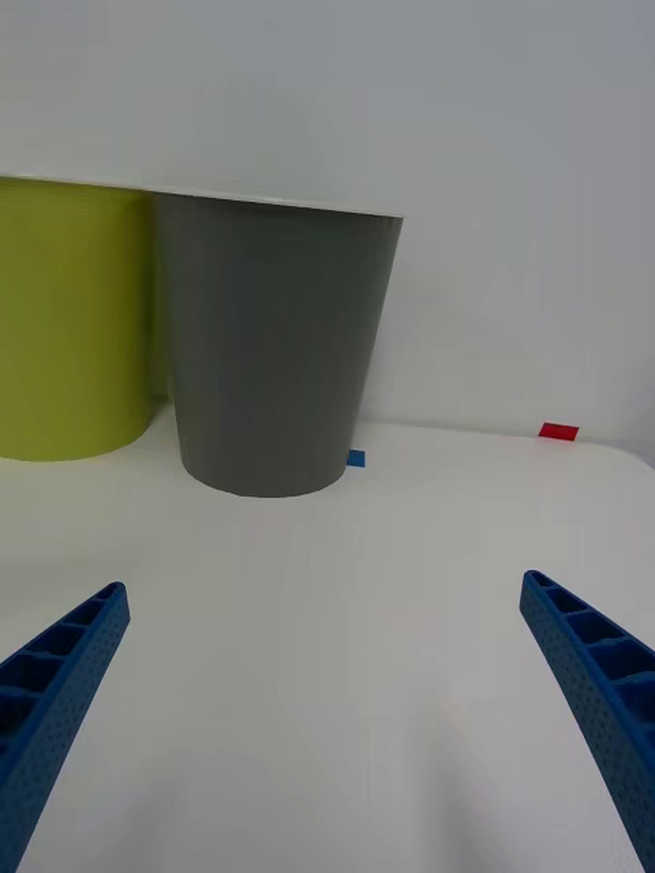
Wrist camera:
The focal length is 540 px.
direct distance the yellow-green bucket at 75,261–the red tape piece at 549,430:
54 centimetres
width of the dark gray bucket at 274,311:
16 centimetres
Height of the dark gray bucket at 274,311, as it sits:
22 centimetres
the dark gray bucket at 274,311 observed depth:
38 centimetres
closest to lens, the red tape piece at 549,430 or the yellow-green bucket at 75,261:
the yellow-green bucket
